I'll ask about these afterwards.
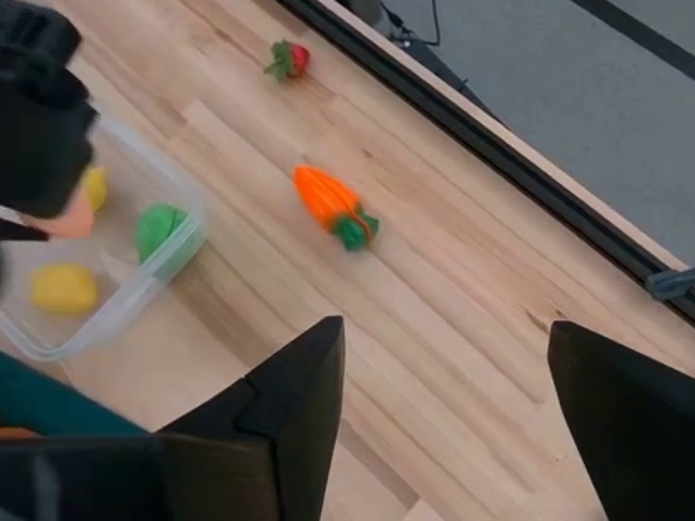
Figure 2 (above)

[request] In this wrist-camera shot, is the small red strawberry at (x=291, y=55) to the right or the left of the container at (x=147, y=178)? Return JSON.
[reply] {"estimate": "right"}
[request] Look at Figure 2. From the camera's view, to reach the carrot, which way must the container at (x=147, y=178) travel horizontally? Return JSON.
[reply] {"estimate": "right"}
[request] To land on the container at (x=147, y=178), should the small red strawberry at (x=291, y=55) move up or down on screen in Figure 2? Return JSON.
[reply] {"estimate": "down"}
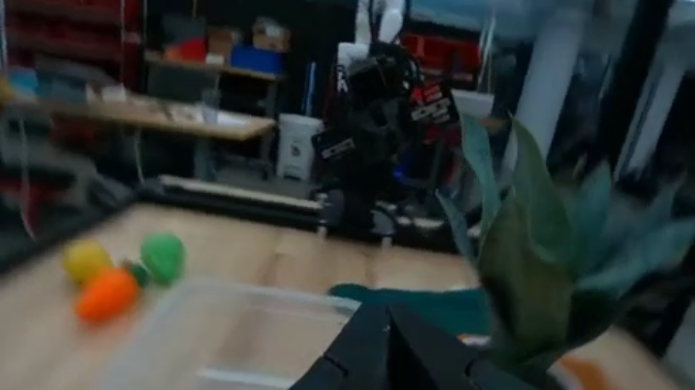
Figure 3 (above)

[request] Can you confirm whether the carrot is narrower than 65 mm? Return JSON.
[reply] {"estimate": true}
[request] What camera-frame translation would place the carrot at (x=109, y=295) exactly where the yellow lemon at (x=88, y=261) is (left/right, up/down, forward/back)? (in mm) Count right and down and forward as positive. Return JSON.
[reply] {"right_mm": -48, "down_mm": -30, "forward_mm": 49}
